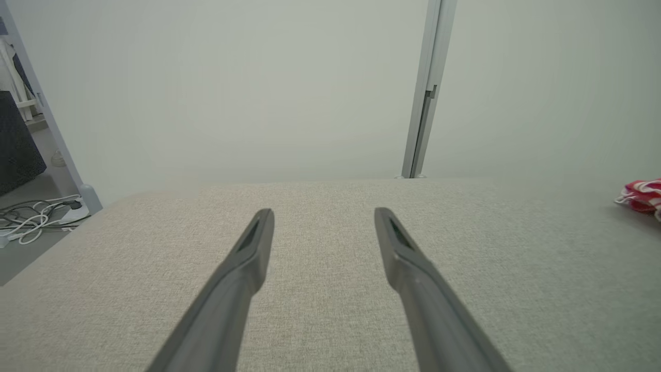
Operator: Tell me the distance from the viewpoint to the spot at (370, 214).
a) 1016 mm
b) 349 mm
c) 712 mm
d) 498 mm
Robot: b)
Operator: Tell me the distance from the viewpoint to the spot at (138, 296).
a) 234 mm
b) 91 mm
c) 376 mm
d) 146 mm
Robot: a)
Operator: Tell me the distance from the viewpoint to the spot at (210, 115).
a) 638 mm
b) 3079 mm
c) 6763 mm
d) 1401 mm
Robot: a)
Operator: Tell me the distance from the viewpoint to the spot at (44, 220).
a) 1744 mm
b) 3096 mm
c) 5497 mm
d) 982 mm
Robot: d)
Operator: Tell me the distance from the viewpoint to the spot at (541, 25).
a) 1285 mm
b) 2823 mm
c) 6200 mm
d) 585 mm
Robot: d)
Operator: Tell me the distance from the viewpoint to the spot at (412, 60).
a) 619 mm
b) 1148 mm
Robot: a)
